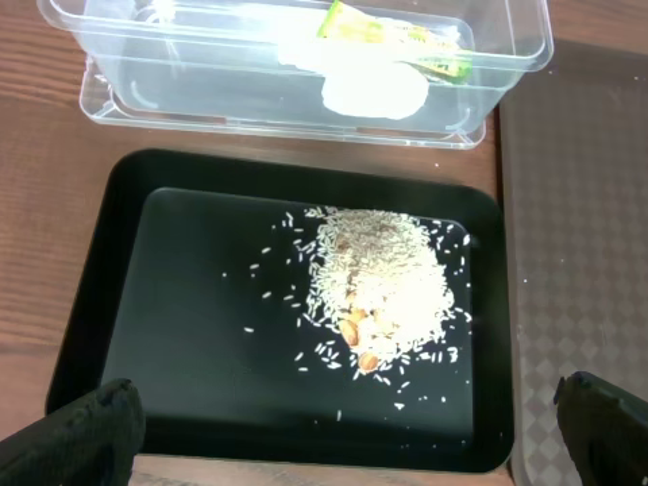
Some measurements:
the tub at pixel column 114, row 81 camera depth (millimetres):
313
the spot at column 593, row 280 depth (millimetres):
335
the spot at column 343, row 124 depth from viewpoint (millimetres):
353
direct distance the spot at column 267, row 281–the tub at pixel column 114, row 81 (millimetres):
177
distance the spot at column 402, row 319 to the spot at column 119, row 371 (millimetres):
192
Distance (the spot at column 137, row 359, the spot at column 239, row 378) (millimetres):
68
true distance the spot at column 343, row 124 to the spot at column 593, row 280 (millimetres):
234
